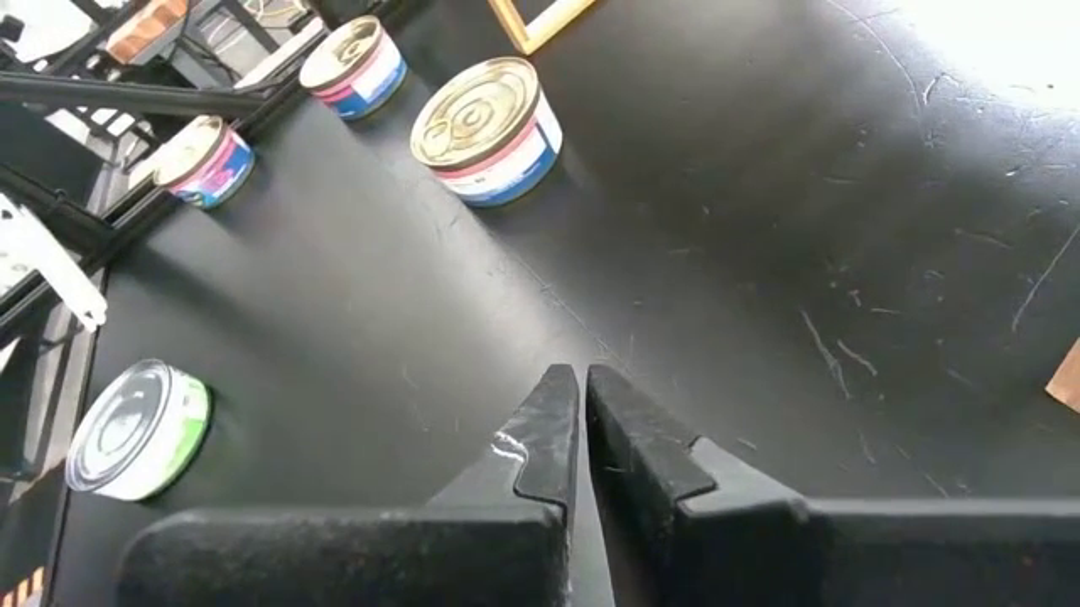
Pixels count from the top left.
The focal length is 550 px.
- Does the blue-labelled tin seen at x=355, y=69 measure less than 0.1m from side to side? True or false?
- True
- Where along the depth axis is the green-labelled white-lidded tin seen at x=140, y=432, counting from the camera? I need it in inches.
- 13.2in
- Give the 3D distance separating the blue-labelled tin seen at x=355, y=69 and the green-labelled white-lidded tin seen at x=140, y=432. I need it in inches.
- 12.4in
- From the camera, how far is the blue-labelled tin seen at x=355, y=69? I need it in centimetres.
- 45.8cm
